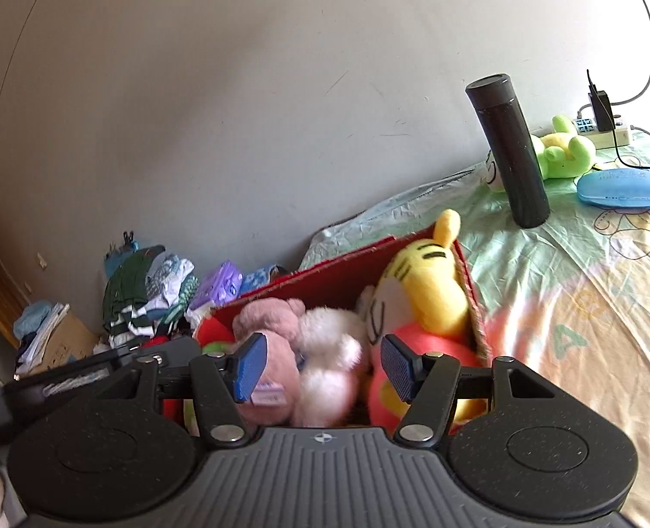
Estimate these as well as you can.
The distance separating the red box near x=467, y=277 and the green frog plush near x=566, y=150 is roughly 35 cm.
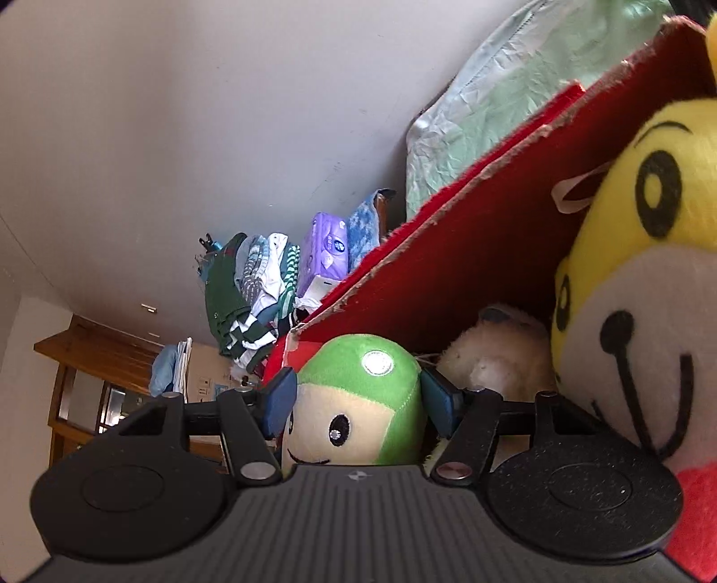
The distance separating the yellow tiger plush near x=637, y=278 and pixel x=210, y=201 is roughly 83 cm.
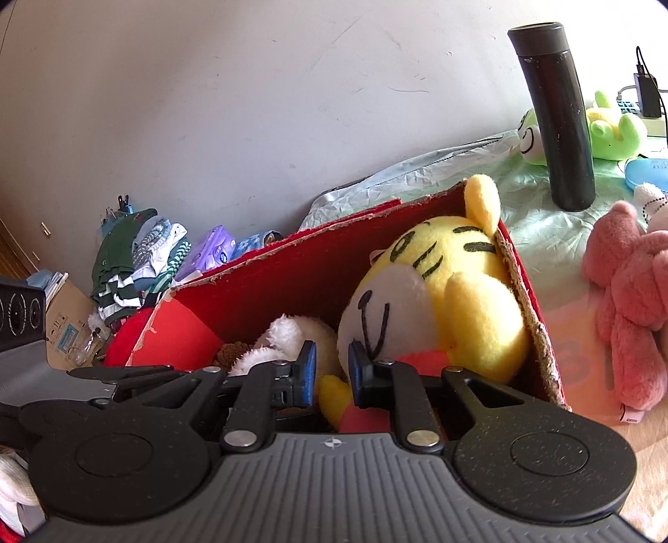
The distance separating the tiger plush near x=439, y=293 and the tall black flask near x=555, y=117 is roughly 25 cm.
